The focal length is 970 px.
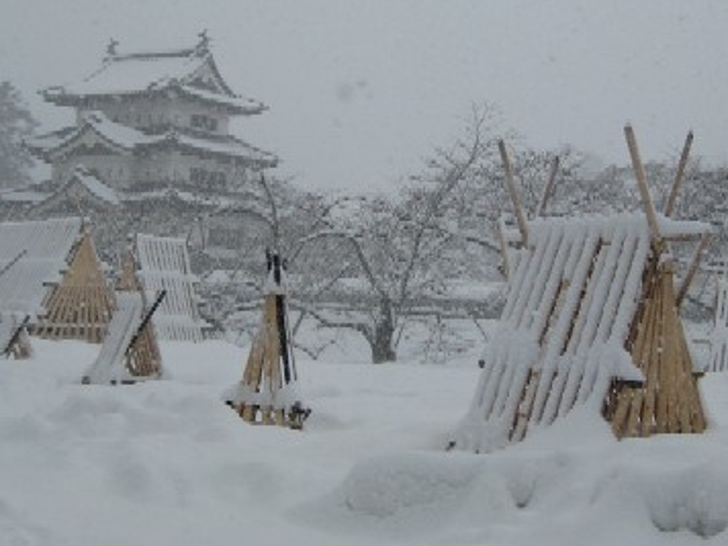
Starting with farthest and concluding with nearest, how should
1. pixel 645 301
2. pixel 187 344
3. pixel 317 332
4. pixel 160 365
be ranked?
pixel 317 332
pixel 187 344
pixel 160 365
pixel 645 301

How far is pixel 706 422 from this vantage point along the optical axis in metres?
7.68

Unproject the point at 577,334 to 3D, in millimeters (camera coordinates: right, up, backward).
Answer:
(1681, -486, -7578)

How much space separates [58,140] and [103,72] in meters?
5.32

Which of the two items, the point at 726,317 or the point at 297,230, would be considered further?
the point at 297,230

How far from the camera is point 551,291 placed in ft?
25.9

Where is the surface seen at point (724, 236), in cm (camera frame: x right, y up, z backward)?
(1117, 111, -2928)

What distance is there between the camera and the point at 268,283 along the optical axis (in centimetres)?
980

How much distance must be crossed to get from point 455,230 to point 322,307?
5165 mm

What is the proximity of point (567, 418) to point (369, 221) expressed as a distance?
66.6 feet

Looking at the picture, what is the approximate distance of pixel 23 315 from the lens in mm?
14938

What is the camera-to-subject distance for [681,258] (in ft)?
89.6

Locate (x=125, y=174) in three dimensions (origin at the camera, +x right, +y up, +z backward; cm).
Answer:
(-940, 392, -3953)

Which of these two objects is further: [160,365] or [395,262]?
[395,262]

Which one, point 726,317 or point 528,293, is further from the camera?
point 726,317

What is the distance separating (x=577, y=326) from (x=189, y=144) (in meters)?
32.6

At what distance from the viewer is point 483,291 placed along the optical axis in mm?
32517

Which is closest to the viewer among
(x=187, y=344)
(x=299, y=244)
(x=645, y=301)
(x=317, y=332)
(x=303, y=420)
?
(x=645, y=301)

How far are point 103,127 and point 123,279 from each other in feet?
77.5

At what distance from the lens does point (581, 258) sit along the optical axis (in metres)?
7.86

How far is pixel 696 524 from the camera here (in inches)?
204

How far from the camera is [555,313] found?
7.95 meters

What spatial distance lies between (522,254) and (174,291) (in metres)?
12.8
